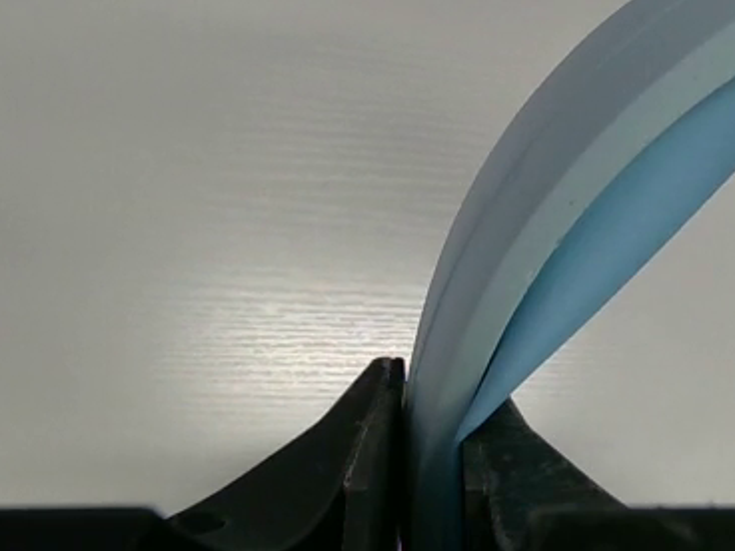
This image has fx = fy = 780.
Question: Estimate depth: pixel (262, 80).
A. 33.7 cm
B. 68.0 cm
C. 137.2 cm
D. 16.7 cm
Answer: A

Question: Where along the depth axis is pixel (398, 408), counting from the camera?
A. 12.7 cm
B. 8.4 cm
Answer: A

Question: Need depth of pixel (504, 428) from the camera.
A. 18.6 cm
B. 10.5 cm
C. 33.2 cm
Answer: B

